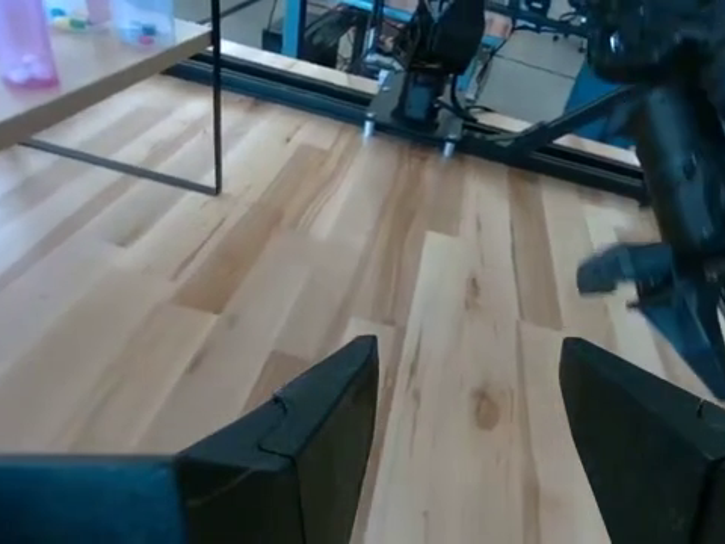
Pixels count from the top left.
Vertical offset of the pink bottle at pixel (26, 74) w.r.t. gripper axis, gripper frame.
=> up 6.7 centimeters
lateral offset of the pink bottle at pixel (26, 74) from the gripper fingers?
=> left 21.0 centimeters
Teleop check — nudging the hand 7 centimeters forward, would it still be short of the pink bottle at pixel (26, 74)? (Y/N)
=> Y
